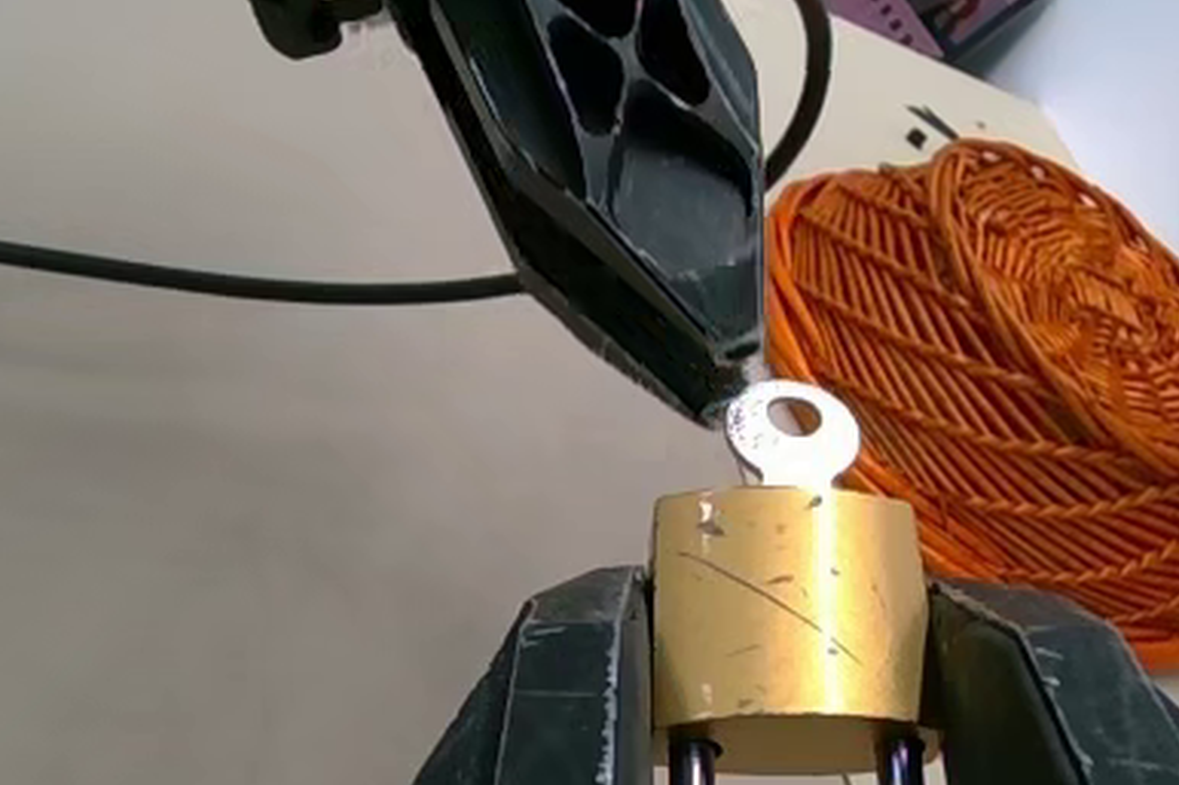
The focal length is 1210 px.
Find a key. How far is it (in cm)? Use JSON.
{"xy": [792, 432], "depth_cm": 11.6}
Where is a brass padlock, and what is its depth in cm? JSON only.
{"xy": [792, 627], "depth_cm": 9.7}
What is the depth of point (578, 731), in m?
0.07
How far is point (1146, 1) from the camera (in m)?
0.81
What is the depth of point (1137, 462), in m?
0.46
